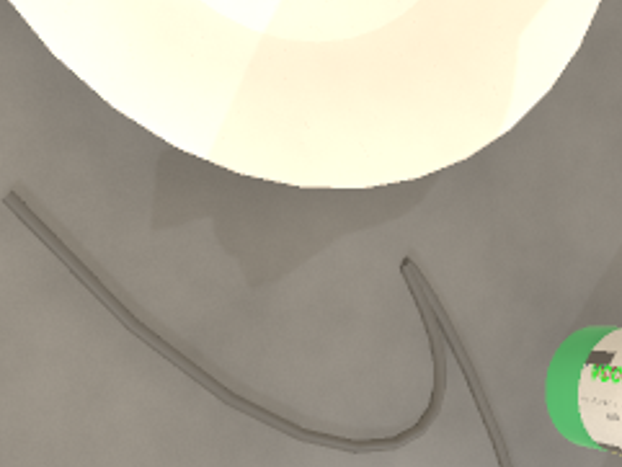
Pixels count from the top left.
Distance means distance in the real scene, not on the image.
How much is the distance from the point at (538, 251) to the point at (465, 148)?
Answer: The distance is about 6cm.
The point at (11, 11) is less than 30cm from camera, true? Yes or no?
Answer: Yes.
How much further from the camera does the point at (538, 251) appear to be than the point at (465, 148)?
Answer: About 4cm.
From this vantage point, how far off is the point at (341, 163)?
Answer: 22cm or so.
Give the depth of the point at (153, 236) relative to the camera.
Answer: The camera is 22cm from the point at (153, 236).
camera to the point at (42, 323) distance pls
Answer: Roughly 20cm from the viewpoint.
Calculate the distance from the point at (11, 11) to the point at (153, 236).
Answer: Roughly 7cm.
